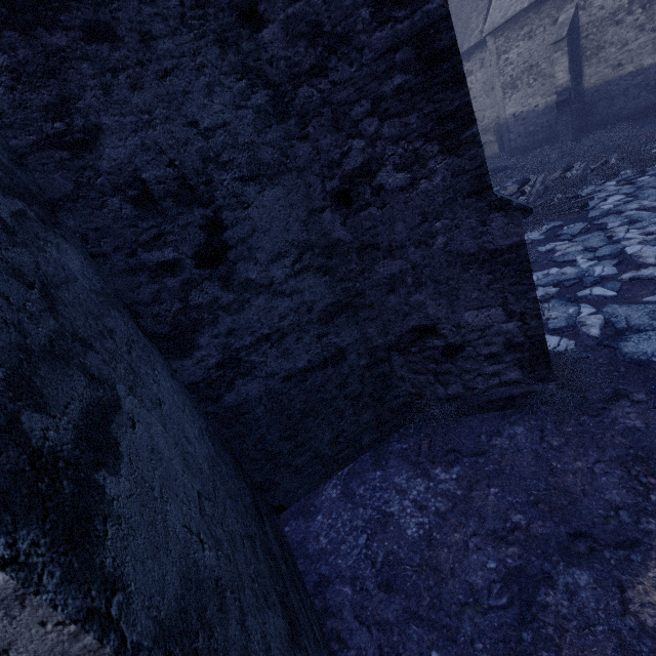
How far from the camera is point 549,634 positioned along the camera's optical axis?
212 cm

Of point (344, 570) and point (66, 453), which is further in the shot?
point (344, 570)

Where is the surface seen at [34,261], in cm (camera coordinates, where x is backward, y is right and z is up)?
(-153, -137, 31)

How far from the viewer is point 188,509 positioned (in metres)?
1.54

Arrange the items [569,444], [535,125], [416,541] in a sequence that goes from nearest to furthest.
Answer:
[416,541] → [569,444] → [535,125]

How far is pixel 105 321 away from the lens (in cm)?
198

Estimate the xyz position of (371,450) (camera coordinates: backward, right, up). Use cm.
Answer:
(-408, 54, -152)

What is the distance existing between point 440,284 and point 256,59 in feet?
8.32

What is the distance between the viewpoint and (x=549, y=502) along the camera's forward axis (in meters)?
2.79

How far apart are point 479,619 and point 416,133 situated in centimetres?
373

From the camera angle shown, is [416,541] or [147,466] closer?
[147,466]

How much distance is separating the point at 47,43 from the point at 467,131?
3083 millimetres

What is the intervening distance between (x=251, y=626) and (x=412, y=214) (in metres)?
3.07

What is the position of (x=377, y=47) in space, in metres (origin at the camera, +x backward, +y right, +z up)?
(-2.54, 0.39, 2.17)

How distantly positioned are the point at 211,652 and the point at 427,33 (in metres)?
3.70

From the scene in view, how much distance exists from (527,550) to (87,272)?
384 centimetres

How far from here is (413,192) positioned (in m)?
2.96

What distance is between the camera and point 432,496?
325cm

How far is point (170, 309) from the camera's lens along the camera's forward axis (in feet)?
9.38

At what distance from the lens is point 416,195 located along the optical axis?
2.96 metres

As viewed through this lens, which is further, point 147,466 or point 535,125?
point 535,125

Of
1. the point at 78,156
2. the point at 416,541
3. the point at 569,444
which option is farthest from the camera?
the point at 569,444

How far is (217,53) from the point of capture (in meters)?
2.60
